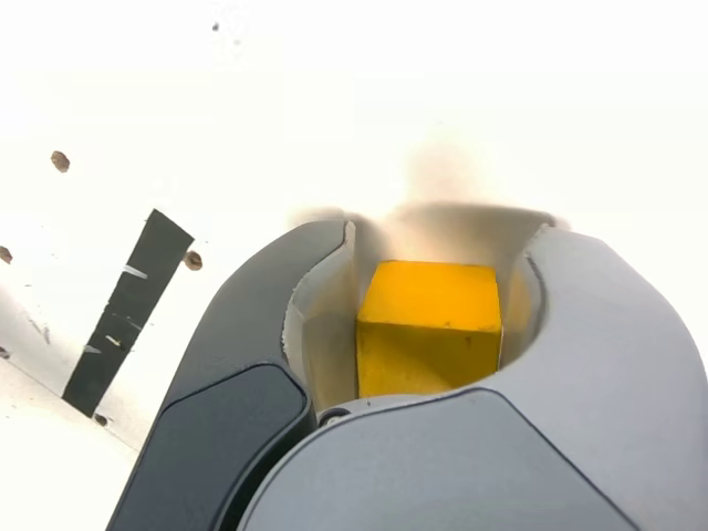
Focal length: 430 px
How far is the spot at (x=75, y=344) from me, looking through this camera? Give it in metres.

0.219 m or so.

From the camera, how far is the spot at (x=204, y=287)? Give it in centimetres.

About 18.3 cm.

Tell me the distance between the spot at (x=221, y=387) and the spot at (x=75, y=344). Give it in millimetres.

Around 190 mm.

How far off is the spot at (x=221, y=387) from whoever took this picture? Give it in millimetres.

Estimated at 72 mm.

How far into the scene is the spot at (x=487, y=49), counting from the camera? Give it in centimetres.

Depth: 12.1 cm.

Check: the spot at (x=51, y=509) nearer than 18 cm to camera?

No.

